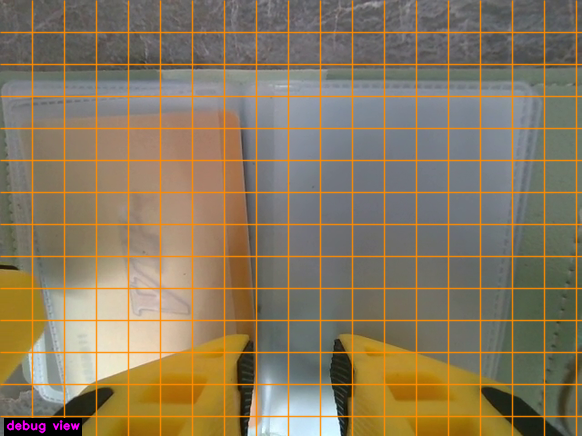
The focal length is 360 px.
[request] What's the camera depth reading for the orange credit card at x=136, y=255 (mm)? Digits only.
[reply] 92
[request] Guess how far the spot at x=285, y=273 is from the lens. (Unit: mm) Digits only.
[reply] 88
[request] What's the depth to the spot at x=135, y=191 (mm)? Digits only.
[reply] 89
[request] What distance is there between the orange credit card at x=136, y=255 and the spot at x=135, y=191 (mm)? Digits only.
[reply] 16
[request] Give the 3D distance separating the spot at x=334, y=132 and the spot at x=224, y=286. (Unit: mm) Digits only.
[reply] 46
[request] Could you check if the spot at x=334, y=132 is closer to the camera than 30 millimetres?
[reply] nope
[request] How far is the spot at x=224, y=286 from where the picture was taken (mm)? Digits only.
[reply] 90
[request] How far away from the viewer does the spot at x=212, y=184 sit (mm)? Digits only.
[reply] 85
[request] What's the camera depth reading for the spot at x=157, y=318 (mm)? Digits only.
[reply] 95
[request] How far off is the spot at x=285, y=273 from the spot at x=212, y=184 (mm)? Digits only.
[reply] 28
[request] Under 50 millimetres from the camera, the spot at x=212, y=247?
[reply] nope
